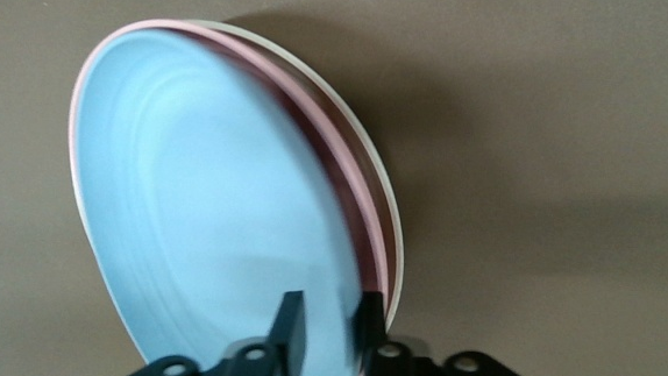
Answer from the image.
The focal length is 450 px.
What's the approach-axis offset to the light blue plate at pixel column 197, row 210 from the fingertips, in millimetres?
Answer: Roughly 48 mm ahead of the tips.
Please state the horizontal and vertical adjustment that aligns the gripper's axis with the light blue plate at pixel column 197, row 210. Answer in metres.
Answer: It's 0.06 m to the left and 0.03 m up in the gripper's frame.
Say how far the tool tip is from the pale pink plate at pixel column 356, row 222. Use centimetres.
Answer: roughly 4 cm
